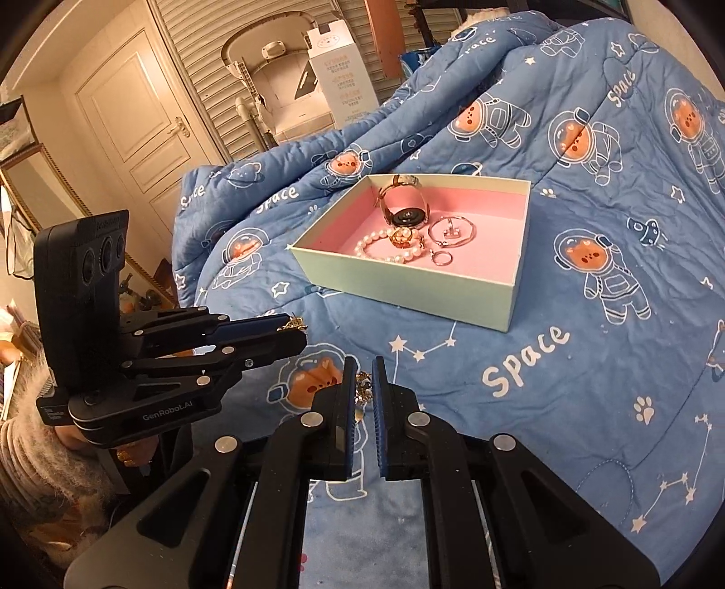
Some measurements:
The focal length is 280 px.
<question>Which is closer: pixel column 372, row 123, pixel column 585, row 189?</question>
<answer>pixel column 585, row 189</answer>
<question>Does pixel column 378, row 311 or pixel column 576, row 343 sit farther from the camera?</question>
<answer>pixel column 378, row 311</answer>
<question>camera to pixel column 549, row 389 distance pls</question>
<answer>14 cm</answer>
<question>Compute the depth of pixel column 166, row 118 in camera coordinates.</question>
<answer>137 cm</answer>
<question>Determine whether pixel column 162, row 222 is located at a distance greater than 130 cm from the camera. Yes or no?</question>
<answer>yes</answer>
